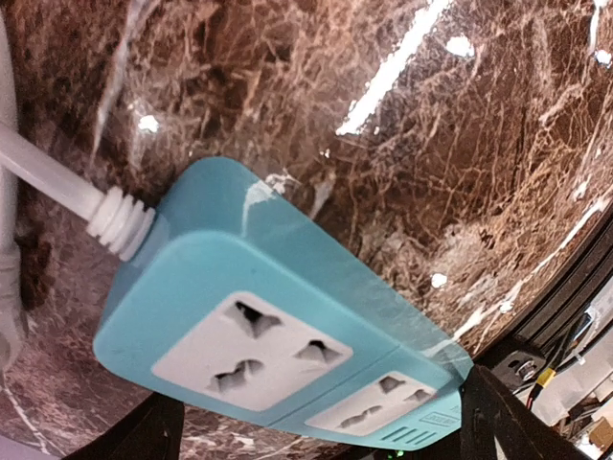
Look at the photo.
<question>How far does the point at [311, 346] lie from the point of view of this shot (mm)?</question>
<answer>69 mm</answer>
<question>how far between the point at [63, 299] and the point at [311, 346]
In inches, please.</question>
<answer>3 in</answer>
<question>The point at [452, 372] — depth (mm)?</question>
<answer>88 mm</answer>
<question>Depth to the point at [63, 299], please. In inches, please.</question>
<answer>3 in</answer>
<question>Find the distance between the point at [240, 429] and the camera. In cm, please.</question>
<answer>15 cm</answer>
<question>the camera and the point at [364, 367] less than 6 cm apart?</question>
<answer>no</answer>
